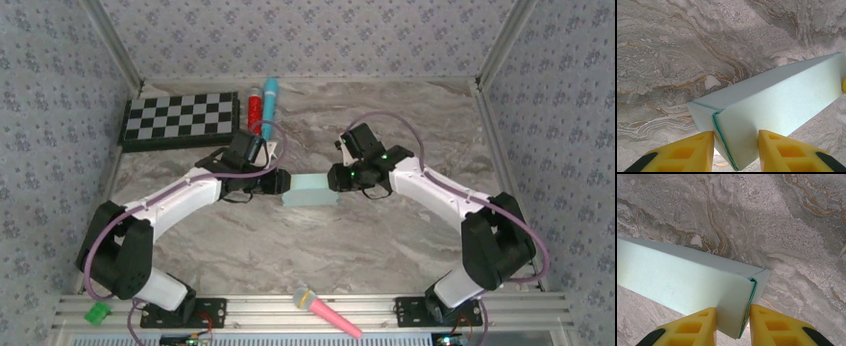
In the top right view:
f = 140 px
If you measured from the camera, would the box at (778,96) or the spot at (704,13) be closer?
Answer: The box at (778,96) is closer to the camera.
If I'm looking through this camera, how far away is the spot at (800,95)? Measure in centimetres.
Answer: The spot at (800,95) sits about 11.6 cm away.
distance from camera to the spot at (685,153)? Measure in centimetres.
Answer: 7.2 cm or so.
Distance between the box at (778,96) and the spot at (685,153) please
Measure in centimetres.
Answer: Just about 7.2 cm.
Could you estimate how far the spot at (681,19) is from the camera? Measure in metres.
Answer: Roughly 0.172 m.
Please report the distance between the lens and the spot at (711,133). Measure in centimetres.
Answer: About 8.6 cm.
